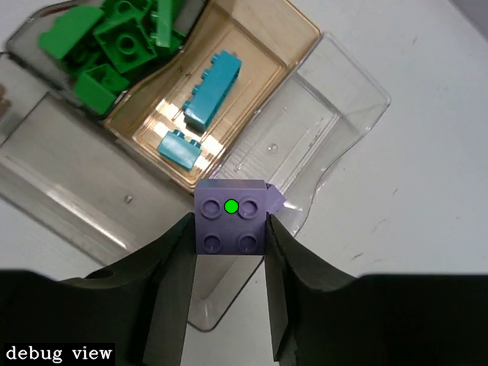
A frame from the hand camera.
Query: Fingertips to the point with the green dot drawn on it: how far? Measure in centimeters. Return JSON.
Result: {"result_cm": 1.7}
